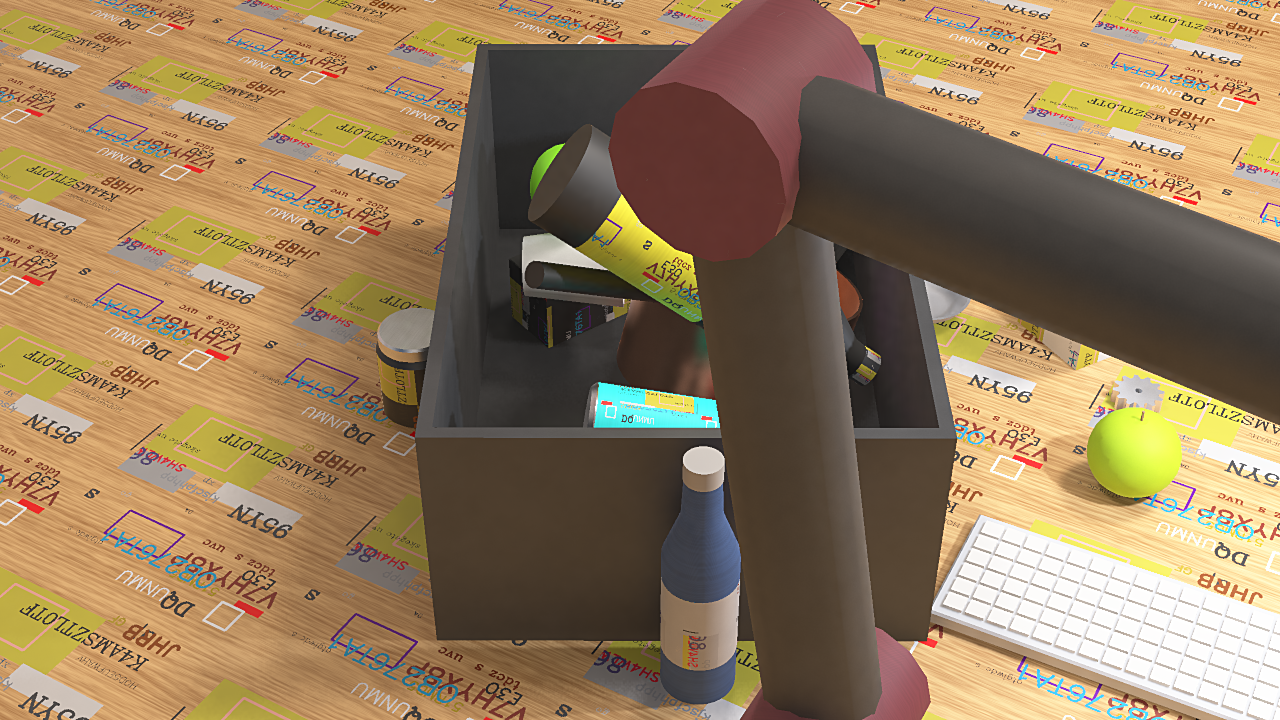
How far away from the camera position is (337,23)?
225.3 centimetres

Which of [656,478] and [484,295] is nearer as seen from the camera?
[656,478]

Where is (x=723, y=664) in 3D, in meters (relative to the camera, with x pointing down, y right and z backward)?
(0.236, 0.065, -1.351)

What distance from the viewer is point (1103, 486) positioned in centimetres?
156.6

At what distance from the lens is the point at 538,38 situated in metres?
2.220

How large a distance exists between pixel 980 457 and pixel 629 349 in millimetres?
340

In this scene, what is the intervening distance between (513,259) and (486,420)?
175 millimetres

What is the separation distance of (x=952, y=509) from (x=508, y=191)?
23.77 inches

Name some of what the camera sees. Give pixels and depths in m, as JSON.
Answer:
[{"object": "gear", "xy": [1137, 394], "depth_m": 1.644}, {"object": "keyboard", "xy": [1113, 623], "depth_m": 1.414}]

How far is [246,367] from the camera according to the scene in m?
1.701

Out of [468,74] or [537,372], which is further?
[468,74]

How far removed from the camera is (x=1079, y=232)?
0.795 m

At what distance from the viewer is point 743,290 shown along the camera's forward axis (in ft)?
2.991

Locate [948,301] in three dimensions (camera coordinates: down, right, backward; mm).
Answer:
(-60, 314, -1775)

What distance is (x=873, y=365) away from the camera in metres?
1.430

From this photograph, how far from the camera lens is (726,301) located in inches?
36.29

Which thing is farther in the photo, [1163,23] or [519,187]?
[1163,23]

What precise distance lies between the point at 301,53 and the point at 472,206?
70.3 cm
